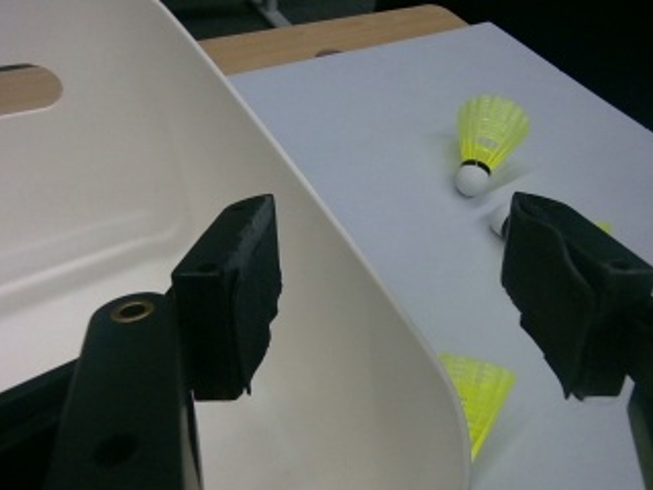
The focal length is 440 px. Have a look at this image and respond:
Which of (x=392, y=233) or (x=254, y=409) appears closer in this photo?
(x=254, y=409)

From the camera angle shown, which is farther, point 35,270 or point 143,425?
point 35,270

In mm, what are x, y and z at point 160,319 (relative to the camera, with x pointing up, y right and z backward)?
(-12, -27, -73)

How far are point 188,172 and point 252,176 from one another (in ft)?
0.325

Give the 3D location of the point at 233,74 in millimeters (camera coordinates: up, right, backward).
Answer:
(172, -92, -451)

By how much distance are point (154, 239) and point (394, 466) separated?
0.709 ft

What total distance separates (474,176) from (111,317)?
12.92 inches

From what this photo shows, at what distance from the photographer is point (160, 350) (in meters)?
0.067

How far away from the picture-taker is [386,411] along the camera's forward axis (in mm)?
143

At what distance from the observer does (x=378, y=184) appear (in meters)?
0.372

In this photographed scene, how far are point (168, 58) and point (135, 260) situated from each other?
13.2 centimetres

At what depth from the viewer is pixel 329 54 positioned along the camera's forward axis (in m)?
0.517

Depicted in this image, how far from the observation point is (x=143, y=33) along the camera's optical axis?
215 mm

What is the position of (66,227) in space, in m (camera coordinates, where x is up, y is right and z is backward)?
(0.011, -0.158, -0.282)

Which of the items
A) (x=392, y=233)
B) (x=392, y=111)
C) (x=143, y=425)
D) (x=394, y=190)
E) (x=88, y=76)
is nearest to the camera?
(x=143, y=425)

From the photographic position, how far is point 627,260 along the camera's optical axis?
0.241ft

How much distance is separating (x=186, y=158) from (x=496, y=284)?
0.229 m

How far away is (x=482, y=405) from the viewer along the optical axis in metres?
0.213

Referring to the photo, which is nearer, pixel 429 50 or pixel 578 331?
pixel 578 331

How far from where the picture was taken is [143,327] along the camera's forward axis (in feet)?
0.236

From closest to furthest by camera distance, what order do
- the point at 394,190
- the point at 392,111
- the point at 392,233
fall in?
the point at 392,233
the point at 394,190
the point at 392,111

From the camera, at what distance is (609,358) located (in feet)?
0.249

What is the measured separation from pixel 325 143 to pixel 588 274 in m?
0.339
